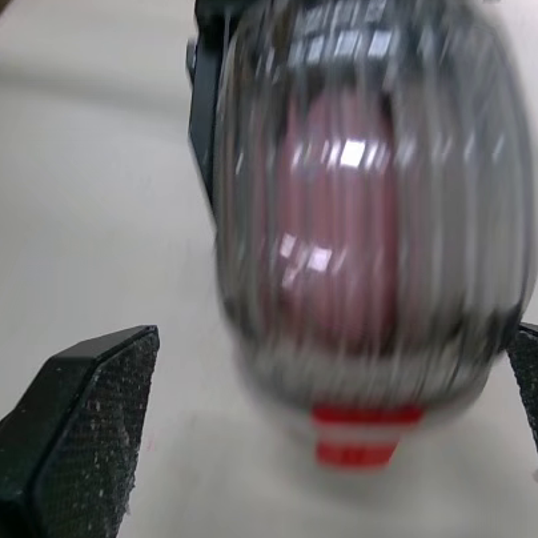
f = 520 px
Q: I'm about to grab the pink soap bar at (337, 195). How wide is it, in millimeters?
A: 19 millimeters
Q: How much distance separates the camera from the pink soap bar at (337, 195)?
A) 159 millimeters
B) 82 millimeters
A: B) 82 millimeters
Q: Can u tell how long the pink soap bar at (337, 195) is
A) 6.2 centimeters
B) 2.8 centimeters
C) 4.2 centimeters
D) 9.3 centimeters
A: C) 4.2 centimeters
